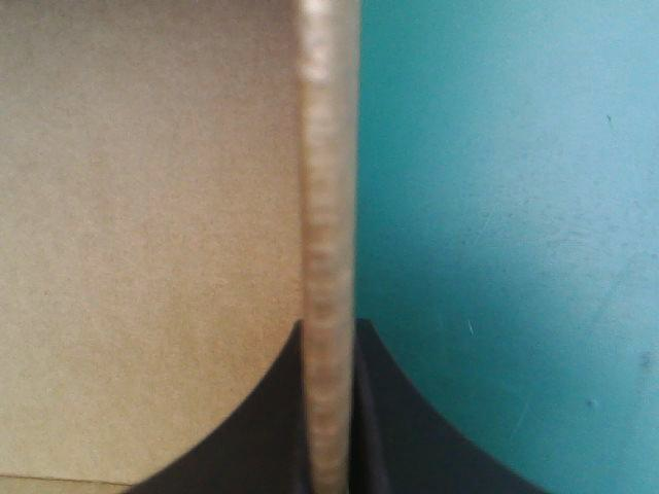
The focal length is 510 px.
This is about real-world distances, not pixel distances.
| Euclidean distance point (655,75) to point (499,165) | 10 centimetres |
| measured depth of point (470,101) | 36 centimetres |
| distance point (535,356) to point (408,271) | 10 centimetres |
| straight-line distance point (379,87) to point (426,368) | 21 centimetres |
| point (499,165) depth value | 34 centimetres |
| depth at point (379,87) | 39 centimetres |
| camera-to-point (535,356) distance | 31 centimetres |
